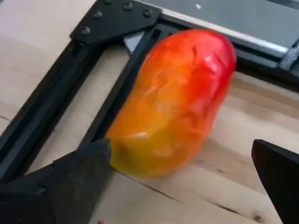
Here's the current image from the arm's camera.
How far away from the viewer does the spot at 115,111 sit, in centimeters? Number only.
15.6

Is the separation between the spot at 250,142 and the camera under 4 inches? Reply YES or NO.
NO

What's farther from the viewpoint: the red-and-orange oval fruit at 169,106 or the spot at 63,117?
spot at 63,117

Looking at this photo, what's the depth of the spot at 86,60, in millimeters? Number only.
179

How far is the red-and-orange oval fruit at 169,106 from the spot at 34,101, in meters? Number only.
0.112

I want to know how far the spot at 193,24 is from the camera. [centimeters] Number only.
17.6

